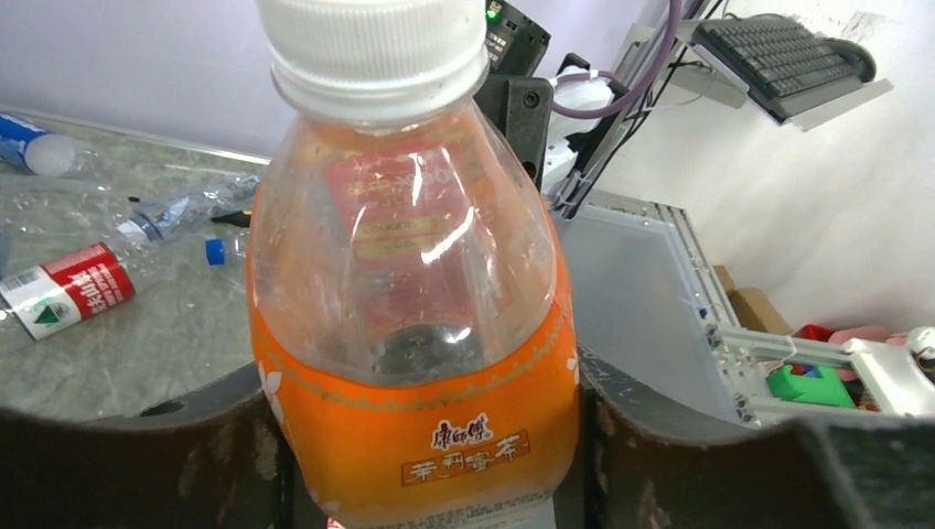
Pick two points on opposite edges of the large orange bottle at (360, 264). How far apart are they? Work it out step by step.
Actual size ~ 5.6 cm
Opposite edges: (248, 264), (563, 264)
Size in the image = 563 - 248 = 315 px
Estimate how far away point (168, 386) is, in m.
0.47
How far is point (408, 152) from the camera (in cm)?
7.3
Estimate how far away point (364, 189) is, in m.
0.07
